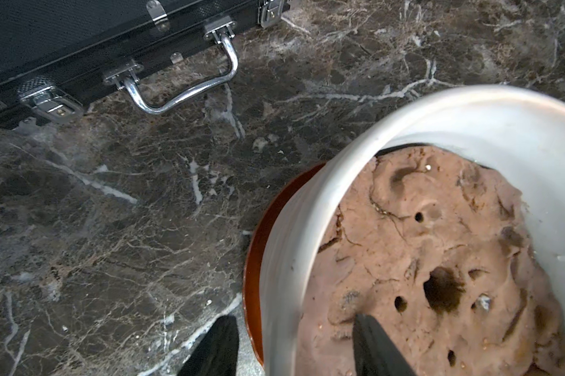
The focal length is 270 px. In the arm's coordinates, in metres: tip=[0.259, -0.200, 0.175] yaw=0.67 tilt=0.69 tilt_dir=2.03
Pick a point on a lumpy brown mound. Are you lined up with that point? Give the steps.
Lumpy brown mound: at (436, 274)
Going straight down, the gripper lands at: (295, 326)
Offset right in the picture ≈ 0.096 m
Offset up in the picture ≈ 0.007 m
Picture right, in the arm's axes = (cos(yaw), sin(yaw)) = (cos(0.67), sin(0.67)) = (0.784, 0.621)
Picture up, in the arm's axes = (-sin(yaw), cos(yaw)) = (-0.621, 0.784)
Move = offset right * picture right + offset up * picture up = 0.096 * (0.784, 0.621) + 0.007 * (-0.621, 0.784) = (0.071, 0.065) m
Target = tip + move = (0.259, -0.200) + (0.071, 0.065) = (0.330, -0.135) m
Distance to move = sqrt(0.071^2 + 0.065^2) = 0.096 m
Lined up (within 0.02 m)? 0.096 >= 0.02, so no
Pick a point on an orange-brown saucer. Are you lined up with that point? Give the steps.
Orange-brown saucer: at (253, 258)
Going straight down, the gripper lands at: (295, 326)
Offset right in the picture ≈ -0.013 m
Offset up in the picture ≈ 0.011 m
Picture right, in the arm's axes = (cos(yaw), sin(yaw)) = (cos(0.67), sin(0.67)) = (0.784, 0.621)
Picture up, in the arm's axes = (-sin(yaw), cos(yaw)) = (-0.621, 0.784)
Move = offset right * picture right + offset up * picture up = -0.013 * (0.784, 0.621) + 0.011 * (-0.621, 0.784) = (-0.017, 0.001) m
Target = tip + move = (0.259, -0.200) + (-0.017, 0.001) = (0.242, -0.199) m
Distance to move = sqrt((-0.017)^2 + 0.001^2) = 0.017 m
Lined up (within 0.02 m)? 0.017 < 0.02, so yes
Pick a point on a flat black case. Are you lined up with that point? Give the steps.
Flat black case: at (85, 7)
Going straight down, the gripper lands at: (295, 326)
Offset right in the picture ≈ -0.143 m
Offset up in the picture ≈ 0.188 m
Picture right, in the arm's axes = (cos(yaw), sin(yaw)) = (cos(0.67), sin(0.67)) = (0.784, 0.621)
Picture up, in the arm's axes = (-sin(yaw), cos(yaw)) = (-0.621, 0.784)
Move = offset right * picture right + offset up * picture up = -0.143 * (0.784, 0.621) + 0.188 * (-0.621, 0.784) = (-0.229, 0.059) m
Target = tip + move = (0.259, -0.200) + (-0.229, 0.059) = (0.030, -0.141) m
Distance to move = sqrt((-0.229)^2 + 0.059^2) = 0.236 m
Lined up (within 0.02 m)? 0.236 >= 0.02, so no
